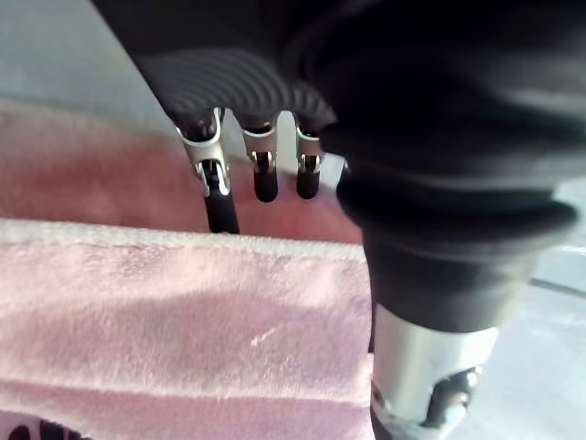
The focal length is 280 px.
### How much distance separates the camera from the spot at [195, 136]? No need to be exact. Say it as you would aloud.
One hundred twenty-one millimetres.

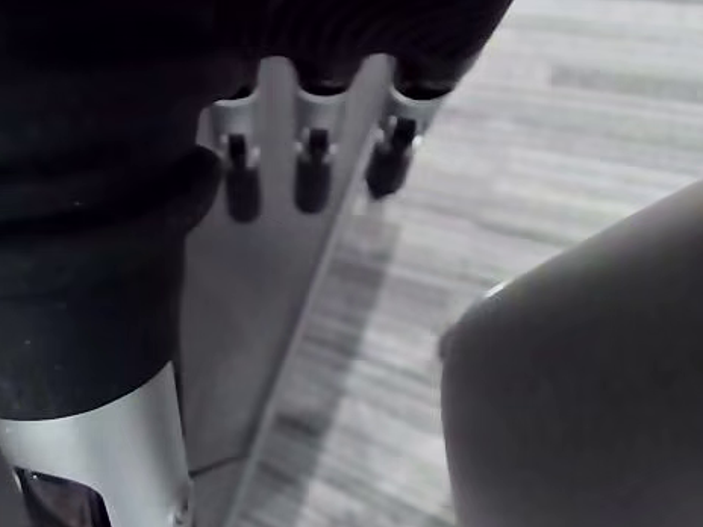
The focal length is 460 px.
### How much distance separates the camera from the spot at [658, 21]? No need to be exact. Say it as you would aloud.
Six hundred forty-five millimetres.

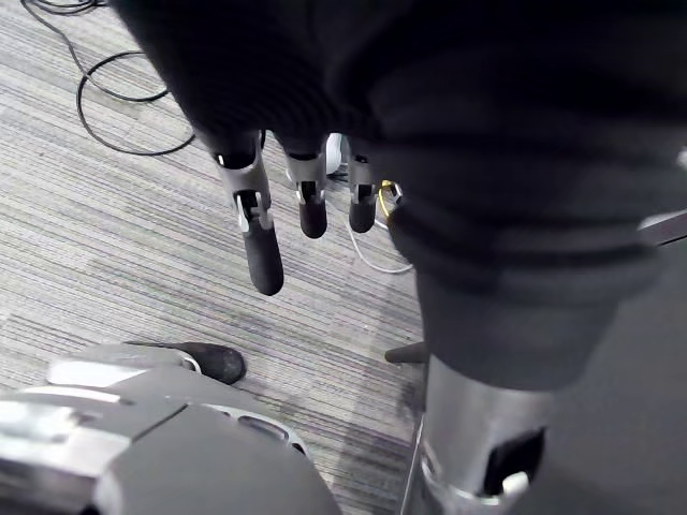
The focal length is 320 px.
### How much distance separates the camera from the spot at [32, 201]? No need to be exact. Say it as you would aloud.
Five hundred nineteen millimetres.

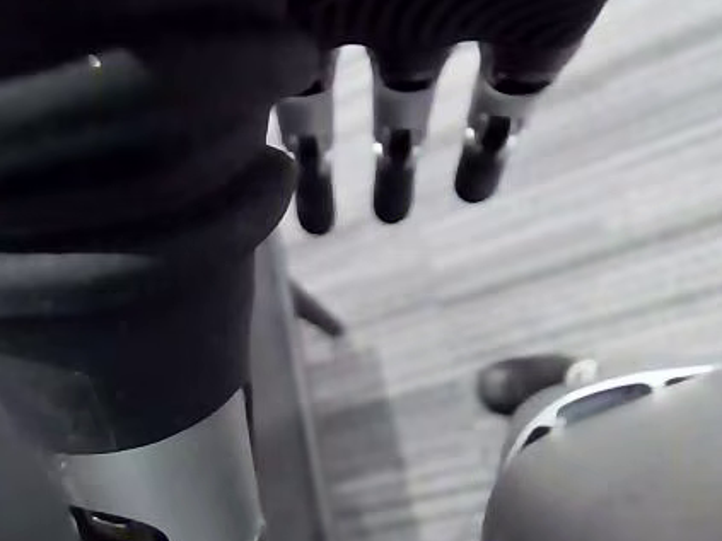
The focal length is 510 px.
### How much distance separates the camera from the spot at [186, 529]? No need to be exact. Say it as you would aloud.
Eighty-two millimetres.

